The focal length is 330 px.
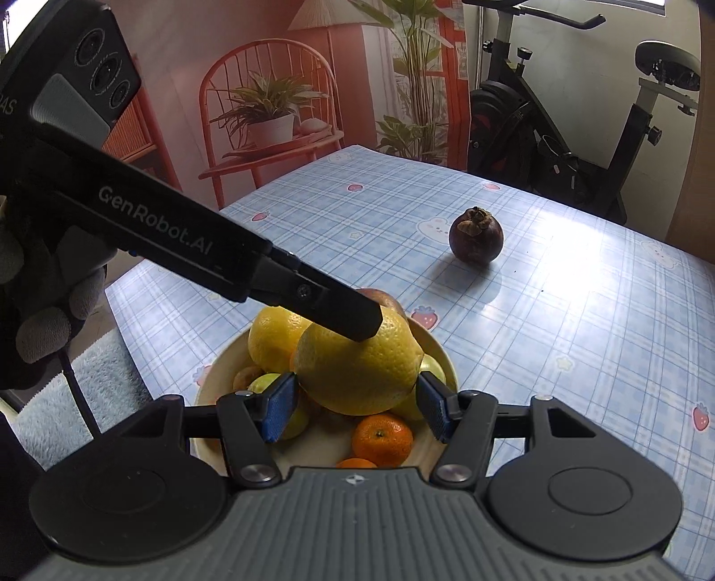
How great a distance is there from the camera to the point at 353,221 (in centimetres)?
45.1

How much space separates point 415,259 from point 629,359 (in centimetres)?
25.3

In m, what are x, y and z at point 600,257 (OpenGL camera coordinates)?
(0.303, 0.046, -0.328)

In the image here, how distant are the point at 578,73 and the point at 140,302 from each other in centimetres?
152.9

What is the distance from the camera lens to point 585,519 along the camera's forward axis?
0.04m

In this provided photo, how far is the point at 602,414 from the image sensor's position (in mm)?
195

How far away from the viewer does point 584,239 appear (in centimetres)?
35.9

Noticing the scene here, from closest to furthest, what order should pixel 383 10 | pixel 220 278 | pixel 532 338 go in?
pixel 220 278 → pixel 532 338 → pixel 383 10

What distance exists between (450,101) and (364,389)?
1.20 metres

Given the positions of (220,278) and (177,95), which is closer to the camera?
(220,278)

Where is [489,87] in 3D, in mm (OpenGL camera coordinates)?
(506, 773, -996)

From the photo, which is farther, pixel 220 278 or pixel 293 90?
pixel 293 90

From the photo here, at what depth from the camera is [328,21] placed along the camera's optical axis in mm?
727

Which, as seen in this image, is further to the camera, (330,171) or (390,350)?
(330,171)

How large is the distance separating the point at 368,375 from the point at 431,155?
1.17 metres

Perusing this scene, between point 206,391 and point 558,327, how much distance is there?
312 mm

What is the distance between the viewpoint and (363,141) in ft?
3.36

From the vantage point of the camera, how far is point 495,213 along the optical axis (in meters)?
0.43

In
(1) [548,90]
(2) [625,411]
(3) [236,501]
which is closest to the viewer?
(3) [236,501]

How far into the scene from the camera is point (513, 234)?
38.3 cm

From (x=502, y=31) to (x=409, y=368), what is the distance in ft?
4.20

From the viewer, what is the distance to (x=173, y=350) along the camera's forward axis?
315mm

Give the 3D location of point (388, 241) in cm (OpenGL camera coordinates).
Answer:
(4.1, 6.5, -40.3)
